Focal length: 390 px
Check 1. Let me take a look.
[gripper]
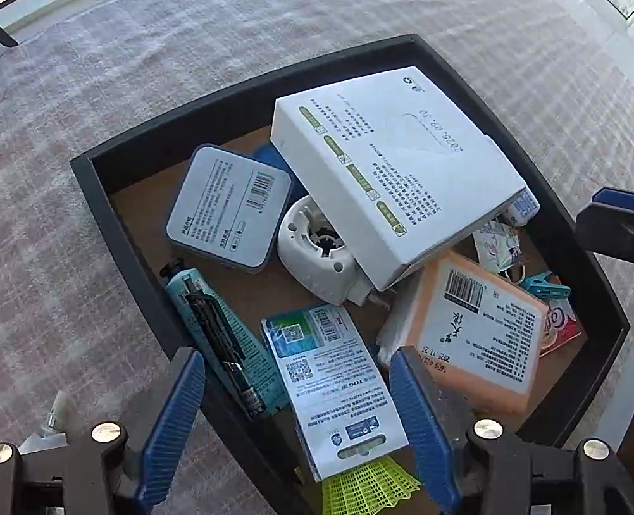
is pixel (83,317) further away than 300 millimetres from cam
no
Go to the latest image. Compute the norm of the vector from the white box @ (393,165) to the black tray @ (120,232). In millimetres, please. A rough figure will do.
150 millimetres
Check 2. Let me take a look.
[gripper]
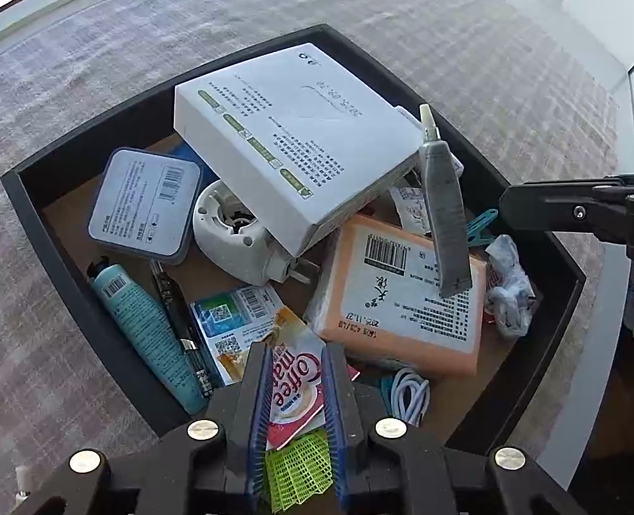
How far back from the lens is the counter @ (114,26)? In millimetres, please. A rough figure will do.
322 millimetres
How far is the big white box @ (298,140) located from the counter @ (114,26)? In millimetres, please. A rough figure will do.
298 millimetres
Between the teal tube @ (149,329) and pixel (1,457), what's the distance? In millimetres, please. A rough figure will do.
140 millimetres
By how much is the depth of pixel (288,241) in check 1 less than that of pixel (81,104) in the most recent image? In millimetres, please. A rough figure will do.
58 millimetres
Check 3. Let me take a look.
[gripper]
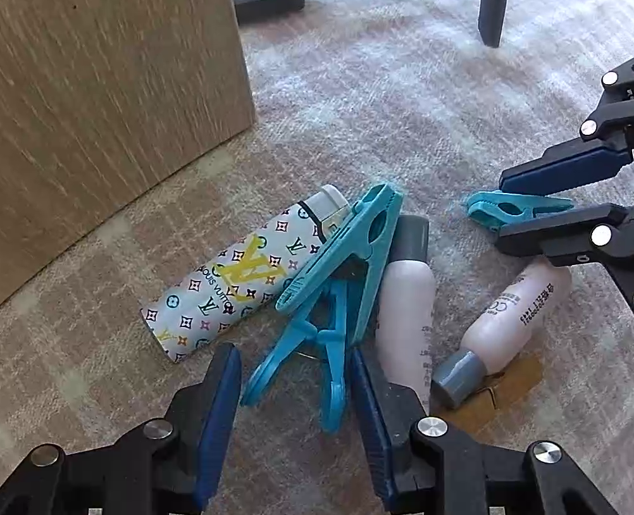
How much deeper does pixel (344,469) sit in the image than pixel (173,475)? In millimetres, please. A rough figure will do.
87 millimetres
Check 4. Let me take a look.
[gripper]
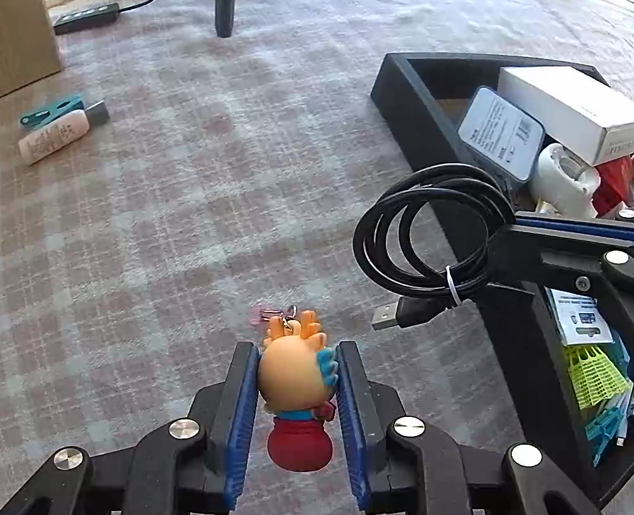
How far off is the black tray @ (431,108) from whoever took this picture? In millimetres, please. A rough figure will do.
225 millimetres
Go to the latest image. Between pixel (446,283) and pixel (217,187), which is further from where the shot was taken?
pixel (217,187)
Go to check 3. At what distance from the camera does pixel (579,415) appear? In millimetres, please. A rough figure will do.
166 millimetres
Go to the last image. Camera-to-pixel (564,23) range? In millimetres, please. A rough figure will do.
442 millimetres
